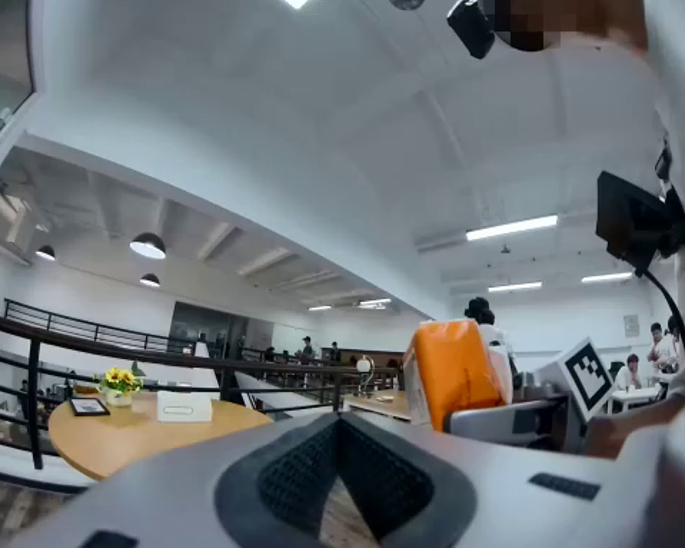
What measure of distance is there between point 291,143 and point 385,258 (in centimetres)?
196.4

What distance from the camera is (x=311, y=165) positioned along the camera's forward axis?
95.86 inches

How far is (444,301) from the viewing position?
5.092 meters

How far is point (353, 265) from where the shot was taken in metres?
2.522

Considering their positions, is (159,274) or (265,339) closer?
(159,274)

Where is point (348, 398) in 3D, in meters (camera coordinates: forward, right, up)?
(1.658, 0.056, -1.067)

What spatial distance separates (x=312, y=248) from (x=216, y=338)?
5222 mm

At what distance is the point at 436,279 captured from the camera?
4.895 metres

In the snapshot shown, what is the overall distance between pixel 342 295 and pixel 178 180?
18.342 feet

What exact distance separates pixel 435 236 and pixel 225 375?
3.996 meters

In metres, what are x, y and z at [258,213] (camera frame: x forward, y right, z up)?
(1.702, -0.684, 0.507)

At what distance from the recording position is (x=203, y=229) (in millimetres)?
4416

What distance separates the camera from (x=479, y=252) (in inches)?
159.81

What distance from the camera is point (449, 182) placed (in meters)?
2.854

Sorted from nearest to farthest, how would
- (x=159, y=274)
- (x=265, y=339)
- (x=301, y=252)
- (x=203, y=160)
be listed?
(x=203, y=160), (x=301, y=252), (x=159, y=274), (x=265, y=339)

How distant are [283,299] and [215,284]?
2205 millimetres

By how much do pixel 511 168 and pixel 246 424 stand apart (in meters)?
3.778

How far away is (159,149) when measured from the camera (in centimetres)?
118.0

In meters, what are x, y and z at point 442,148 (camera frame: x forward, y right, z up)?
(2.423, 1.224, 1.585)

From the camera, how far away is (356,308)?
6.707 m

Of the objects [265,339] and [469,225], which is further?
[265,339]

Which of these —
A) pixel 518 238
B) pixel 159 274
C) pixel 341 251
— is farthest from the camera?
pixel 159 274

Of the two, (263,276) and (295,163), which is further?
(263,276)
